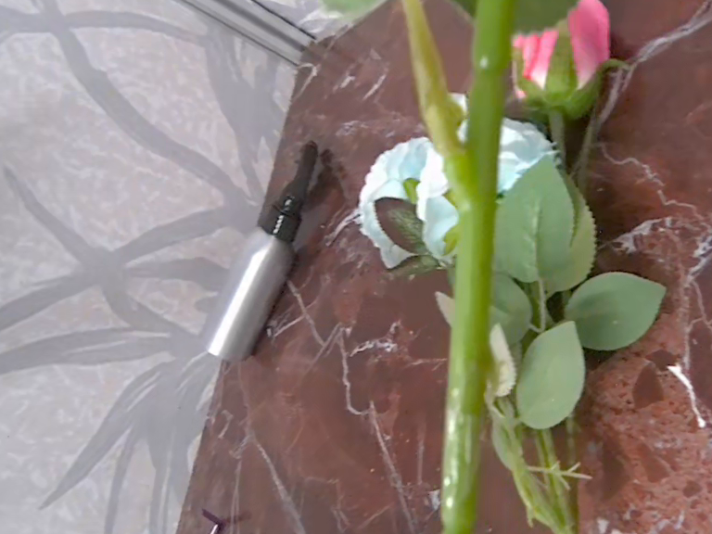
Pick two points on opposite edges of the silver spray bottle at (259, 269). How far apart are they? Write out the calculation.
Real span ~ 19.4 cm
Edges: (219, 357), (316, 149)
Apparent span = sqrt((316 - 219)**2 + (357 - 149)**2) = 230 px
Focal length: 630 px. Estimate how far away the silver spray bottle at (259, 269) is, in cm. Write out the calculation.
Distance from the camera = focal length * real span / apparent span = 630 * 19.4 / 230 = 53.1 cm
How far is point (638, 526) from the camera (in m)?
0.25
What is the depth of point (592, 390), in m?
0.28
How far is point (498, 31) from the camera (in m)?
0.08
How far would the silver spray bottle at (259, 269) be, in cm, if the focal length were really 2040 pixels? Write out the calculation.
Distance from the camera = focal length * real span / apparent span = 2040 * 19.4 / 230 = 172.1 cm
